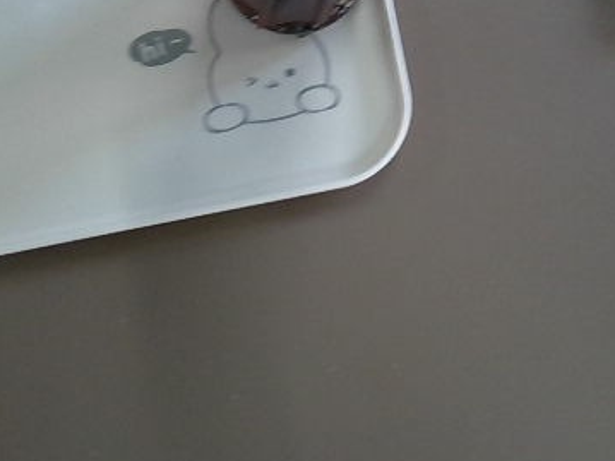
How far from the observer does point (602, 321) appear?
32.7 cm

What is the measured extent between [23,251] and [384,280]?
15.7 cm

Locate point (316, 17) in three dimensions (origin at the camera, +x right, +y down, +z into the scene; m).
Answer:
(0.004, -0.090, 0.329)

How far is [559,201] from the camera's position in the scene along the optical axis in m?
0.332

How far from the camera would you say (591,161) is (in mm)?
333

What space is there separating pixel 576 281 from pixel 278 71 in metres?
0.154

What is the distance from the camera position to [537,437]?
325mm

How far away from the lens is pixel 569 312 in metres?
0.328

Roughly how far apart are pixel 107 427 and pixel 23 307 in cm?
6.3

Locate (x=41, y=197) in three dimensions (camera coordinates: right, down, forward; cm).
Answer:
(-11.5, -1.4, 34.6)

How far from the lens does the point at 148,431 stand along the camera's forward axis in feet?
1.115

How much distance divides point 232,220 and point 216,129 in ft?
0.131

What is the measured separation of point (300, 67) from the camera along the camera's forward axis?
34.0cm

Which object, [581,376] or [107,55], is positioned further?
[107,55]

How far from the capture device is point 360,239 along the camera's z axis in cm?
33.7

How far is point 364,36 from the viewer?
34.0 cm

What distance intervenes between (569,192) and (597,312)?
5.1 cm

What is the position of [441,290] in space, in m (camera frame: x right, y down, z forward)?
(0.056, 0.025, 0.333)

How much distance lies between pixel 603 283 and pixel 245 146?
16.1 cm
